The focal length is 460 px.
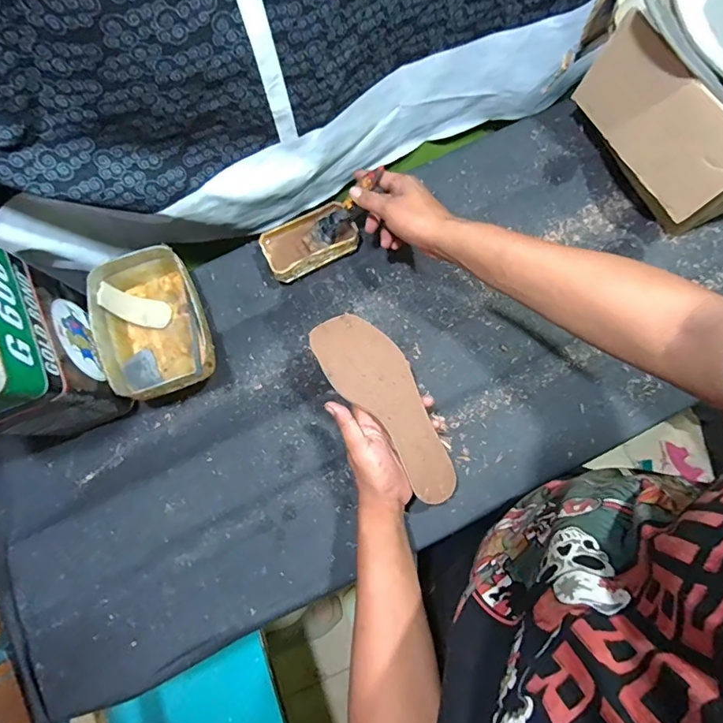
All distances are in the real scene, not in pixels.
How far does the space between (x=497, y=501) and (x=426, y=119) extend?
735 mm

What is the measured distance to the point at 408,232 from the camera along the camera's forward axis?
0.514 metres

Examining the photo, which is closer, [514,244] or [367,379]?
[514,244]

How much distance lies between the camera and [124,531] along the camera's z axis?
577 millimetres

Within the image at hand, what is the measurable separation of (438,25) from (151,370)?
0.674m

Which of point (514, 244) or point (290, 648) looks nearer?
point (514, 244)

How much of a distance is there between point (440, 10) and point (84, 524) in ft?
2.872

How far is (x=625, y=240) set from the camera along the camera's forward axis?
2.126 feet

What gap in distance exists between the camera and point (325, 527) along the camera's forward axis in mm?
578

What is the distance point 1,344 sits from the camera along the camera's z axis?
15.39 inches

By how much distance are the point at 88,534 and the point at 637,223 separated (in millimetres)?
846

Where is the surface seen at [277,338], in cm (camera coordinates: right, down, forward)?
(-11.8, -3.2, 64.2)

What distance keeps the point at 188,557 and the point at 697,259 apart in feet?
2.545

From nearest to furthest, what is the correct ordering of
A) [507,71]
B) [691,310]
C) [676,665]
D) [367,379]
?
1. [676,665]
2. [691,310]
3. [367,379]
4. [507,71]

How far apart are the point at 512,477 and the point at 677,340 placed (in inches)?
10.30

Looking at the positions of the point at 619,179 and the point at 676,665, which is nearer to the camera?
the point at 676,665

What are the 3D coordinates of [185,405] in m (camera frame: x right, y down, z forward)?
(-0.242, 0.060, 0.636)

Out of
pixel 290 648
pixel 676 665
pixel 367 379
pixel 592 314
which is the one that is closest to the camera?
pixel 676 665

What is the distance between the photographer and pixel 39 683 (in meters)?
0.536

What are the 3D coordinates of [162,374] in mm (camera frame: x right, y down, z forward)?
(-261, 17, 603)

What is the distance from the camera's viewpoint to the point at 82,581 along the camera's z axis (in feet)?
1.841

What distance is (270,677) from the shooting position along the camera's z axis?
0.772 metres

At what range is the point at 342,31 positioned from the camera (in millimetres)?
608
